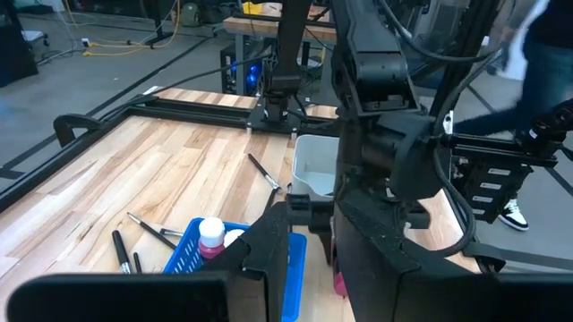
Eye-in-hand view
(1) How wide does the hand have to open to take the white cap at (211, 226) (mm)?
Solution: 26 millimetres.
(2) Depth estimate for the white cap at (211, 226), please. Give it in mm.
Solution: 318 millimetres.
